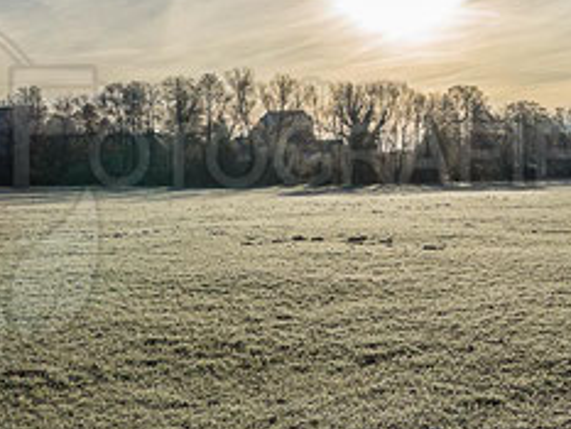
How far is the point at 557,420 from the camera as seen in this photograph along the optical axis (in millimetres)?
6316

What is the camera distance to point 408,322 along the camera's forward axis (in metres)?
9.87

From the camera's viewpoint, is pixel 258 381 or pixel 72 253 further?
pixel 72 253

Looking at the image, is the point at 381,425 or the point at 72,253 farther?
the point at 72,253

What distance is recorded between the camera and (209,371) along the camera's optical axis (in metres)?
7.21

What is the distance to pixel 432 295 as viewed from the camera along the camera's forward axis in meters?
12.0

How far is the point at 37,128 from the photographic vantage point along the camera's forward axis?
7360 centimetres

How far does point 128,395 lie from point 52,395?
80 centimetres

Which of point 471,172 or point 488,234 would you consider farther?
point 471,172

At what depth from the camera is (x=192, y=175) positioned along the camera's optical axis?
7190cm

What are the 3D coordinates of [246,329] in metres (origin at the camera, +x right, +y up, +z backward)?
(-0.63, -1.67, -9.04)

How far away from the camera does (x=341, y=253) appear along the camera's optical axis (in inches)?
677

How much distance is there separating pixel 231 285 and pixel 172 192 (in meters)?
46.2

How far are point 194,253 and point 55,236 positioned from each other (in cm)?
685

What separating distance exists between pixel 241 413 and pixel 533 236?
17.8 metres

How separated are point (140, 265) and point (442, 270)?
6.81m

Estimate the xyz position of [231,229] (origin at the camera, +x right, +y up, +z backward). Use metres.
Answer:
(-2.18, -0.56, -23.33)

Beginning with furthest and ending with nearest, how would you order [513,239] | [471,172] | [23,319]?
[471,172] > [513,239] > [23,319]

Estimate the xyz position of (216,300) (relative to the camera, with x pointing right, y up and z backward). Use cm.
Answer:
(-129, -152, -1096)

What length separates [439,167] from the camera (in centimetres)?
7390

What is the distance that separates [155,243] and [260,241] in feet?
10.8

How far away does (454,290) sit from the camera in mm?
12454

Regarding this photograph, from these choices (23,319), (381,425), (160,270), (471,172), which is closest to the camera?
(381,425)
